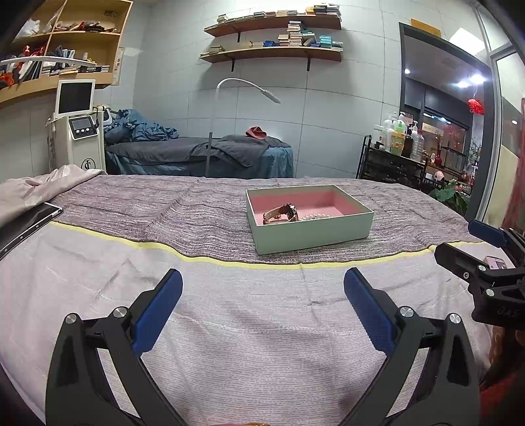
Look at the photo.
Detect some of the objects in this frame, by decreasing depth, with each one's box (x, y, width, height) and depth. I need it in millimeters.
1. massage bed: [105, 137, 189, 42], 1200 mm
2. wooden wall shelf: [200, 46, 142, 17], 1097 mm
3. wristwatch: [263, 203, 35, 21], 351 mm
4. green open box: [246, 185, 127, 69], 291 mm

